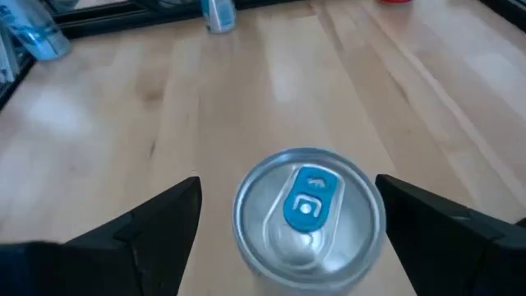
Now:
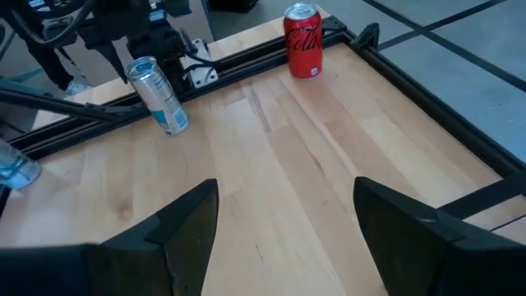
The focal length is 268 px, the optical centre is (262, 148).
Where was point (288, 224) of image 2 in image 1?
[357, 145]
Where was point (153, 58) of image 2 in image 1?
out of view
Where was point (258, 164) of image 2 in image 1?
[323, 78]
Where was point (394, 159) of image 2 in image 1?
[511, 101]
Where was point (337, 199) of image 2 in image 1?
[425, 130]
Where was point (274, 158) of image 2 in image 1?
[345, 76]
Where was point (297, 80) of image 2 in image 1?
[380, 4]
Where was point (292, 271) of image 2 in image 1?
hidden
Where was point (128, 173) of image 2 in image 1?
[165, 66]
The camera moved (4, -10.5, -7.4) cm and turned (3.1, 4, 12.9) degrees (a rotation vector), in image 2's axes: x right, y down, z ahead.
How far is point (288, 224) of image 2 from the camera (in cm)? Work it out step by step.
Same point in image 1: (357, 145)
Lens distortion: small
With the camera's turn undone = (357, 145) rotated by (-3.1, -4, -12.9) degrees = (335, 141)
Disparity in y = 141 − 224 = -83 px
Pixels from centre = 141 − 148 = -7 px
Depth = (focal length × move down − pixels from centre × move ahead) ÷ disparity = (268 × (-10.5) − (-7) × (-7.4)) ÷ (-83) = (-2814 − 51.8) ÷ (-83) = -2865.8 ÷ (-83) = 34.5 cm
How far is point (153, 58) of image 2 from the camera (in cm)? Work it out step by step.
Same point in image 1: out of view, so can't triangulate
Estimated depth ≈ 41.7 cm
